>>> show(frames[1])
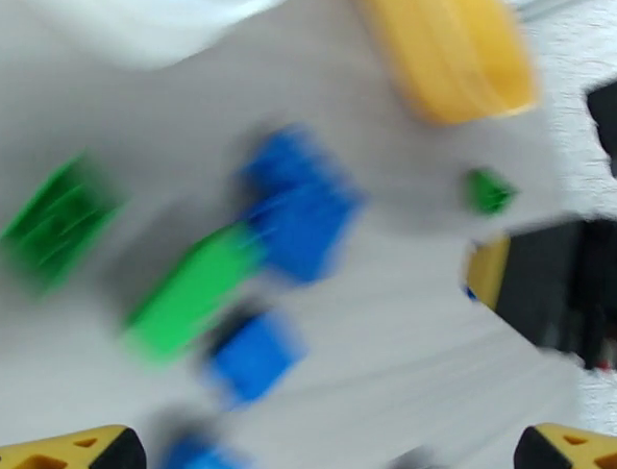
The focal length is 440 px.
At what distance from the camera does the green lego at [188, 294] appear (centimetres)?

That's 17.0 cm.

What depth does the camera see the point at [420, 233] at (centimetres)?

About 32.5 cm from the camera.

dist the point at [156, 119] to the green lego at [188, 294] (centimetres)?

I'd say 9.5 cm.

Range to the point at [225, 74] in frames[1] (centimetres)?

It's about 23.9 cm away.

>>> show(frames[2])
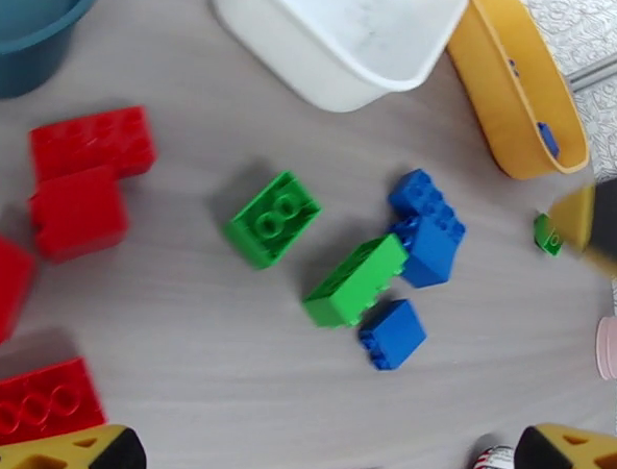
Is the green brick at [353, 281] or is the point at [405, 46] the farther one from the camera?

The farther one is the point at [405, 46].

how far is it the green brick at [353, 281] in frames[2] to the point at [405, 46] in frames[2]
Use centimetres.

Looks like 20.4 cm.

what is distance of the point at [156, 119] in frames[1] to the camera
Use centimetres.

Depth: 20.8 cm.

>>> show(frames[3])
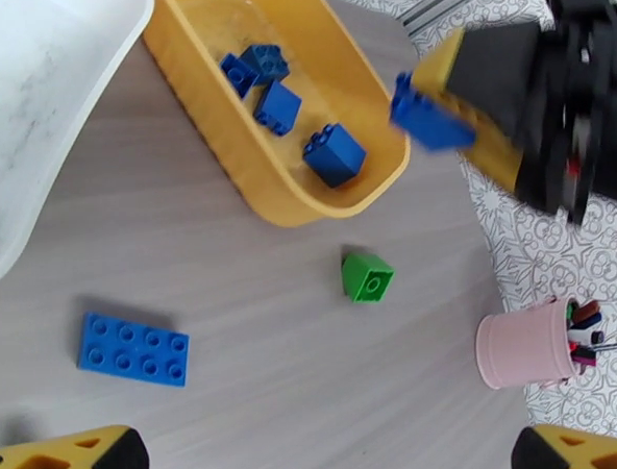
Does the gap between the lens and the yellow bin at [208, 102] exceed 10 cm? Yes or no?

Yes.

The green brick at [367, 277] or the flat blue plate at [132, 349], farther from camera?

The green brick, it's more distant.

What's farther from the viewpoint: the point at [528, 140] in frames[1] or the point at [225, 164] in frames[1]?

The point at [528, 140] in frames[1] is farther.

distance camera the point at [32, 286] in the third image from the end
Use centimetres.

15.8 cm or so.

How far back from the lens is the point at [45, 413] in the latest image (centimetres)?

The depth is 19.2 cm.

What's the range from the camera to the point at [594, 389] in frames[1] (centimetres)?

Around 52.9 cm.

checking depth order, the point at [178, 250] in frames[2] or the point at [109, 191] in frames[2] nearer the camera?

It's the point at [109, 191] in frames[2].

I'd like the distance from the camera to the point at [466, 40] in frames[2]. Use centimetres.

The depth is 38.6 cm.

